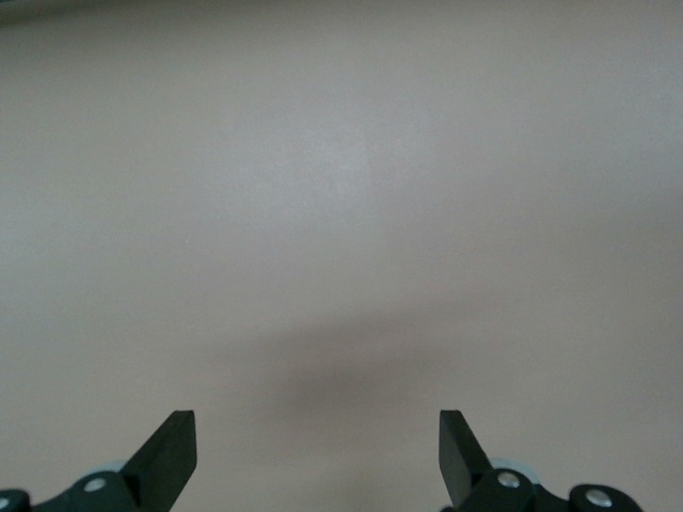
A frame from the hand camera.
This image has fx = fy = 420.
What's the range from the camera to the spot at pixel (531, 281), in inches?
23.0
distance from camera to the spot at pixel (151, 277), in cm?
57.8
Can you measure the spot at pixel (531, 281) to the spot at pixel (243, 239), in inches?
16.1
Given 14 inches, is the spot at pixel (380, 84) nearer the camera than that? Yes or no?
No.
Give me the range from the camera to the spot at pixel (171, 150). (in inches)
21.8
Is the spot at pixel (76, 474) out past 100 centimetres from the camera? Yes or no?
No.
